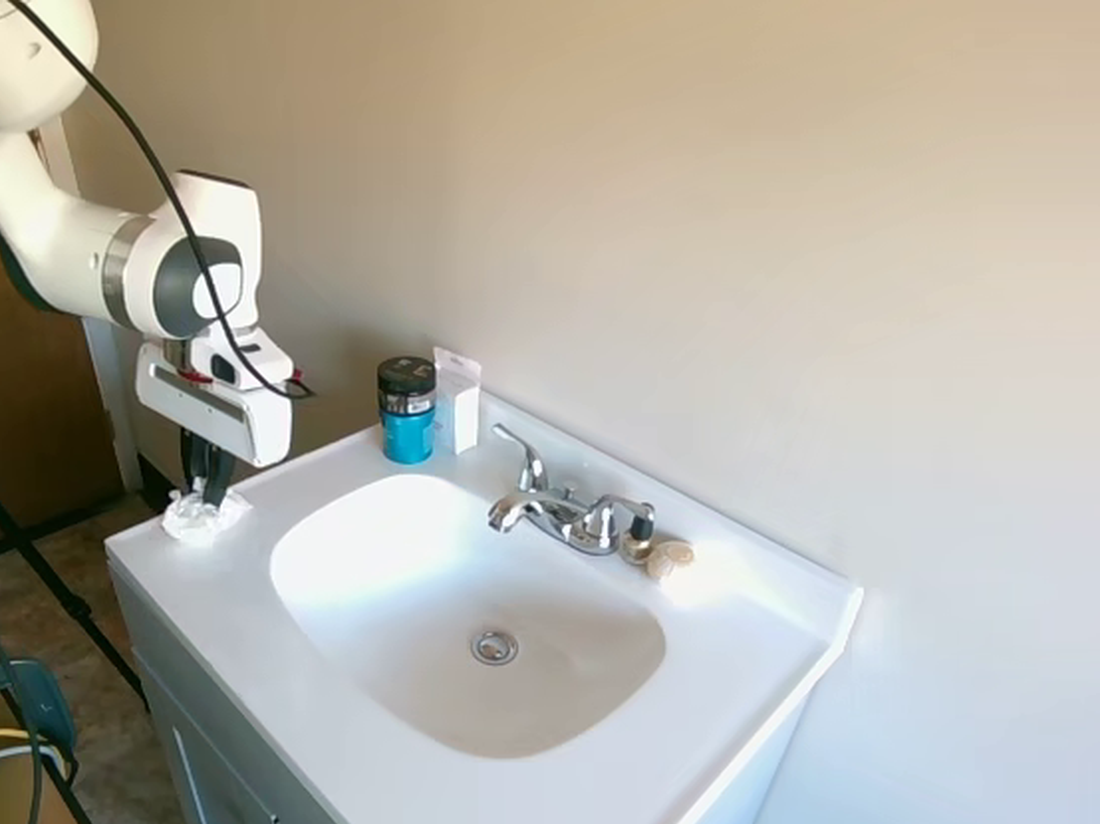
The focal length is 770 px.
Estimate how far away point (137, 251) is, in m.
0.602
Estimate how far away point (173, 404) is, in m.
0.798
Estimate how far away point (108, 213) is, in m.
0.628
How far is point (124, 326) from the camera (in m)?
0.642
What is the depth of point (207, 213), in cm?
65.1
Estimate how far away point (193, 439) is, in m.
0.812
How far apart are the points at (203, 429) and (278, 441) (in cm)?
8.9
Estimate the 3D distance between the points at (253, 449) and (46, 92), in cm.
36.1
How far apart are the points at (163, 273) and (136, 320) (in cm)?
5.1
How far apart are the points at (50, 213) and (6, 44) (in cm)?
22.9
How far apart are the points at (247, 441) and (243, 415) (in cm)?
2.5
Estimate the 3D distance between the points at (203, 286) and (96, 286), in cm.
8.1
